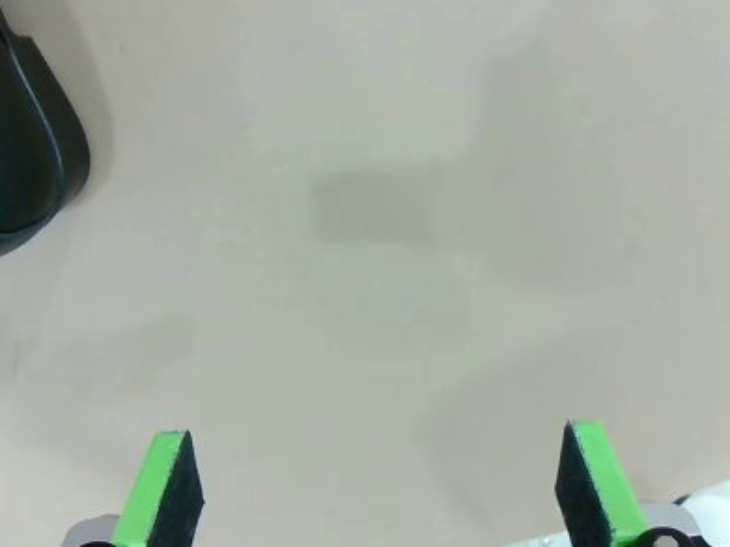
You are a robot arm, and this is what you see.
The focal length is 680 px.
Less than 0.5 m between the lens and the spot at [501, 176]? Yes
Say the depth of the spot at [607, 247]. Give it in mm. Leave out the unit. 281
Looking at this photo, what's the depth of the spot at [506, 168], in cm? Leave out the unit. 27.2
